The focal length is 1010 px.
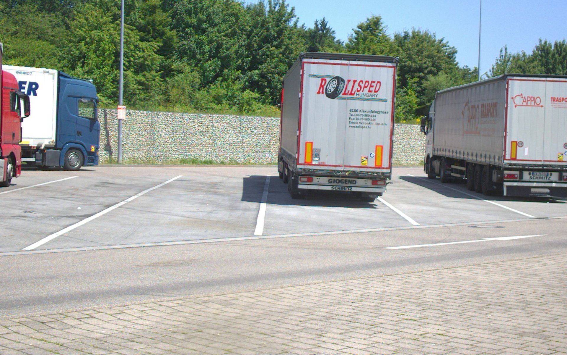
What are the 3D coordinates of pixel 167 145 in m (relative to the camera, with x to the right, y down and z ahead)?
(-5.69, -1.38, 50.52)

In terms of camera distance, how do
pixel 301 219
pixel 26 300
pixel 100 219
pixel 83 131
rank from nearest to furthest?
pixel 26 300, pixel 100 219, pixel 301 219, pixel 83 131

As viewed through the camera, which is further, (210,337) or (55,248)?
(55,248)

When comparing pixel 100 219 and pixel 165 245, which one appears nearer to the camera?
pixel 165 245

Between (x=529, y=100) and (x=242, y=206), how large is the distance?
11350 mm

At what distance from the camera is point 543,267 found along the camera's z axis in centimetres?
1278

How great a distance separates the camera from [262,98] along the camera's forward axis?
190 feet

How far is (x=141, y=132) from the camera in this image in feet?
162

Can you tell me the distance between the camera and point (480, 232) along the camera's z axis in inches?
797

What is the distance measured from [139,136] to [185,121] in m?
3.18

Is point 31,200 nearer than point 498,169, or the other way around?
point 31,200

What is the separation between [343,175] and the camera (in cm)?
3019

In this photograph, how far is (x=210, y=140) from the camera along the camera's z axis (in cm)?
5260

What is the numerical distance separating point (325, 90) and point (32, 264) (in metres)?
14.2

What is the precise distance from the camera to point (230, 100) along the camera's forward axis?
186ft

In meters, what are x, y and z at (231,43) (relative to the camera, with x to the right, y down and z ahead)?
(-2.84, -7.38, 57.60)

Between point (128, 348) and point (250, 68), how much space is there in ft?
175

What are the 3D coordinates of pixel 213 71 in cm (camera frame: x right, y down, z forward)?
(-384, -570, 5660)

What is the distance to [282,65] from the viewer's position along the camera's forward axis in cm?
5933

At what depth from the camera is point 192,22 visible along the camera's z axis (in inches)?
2252

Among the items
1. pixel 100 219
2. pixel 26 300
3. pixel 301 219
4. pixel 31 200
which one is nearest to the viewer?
pixel 26 300

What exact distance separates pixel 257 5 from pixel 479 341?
55603 millimetres

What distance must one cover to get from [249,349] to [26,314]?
2840 millimetres
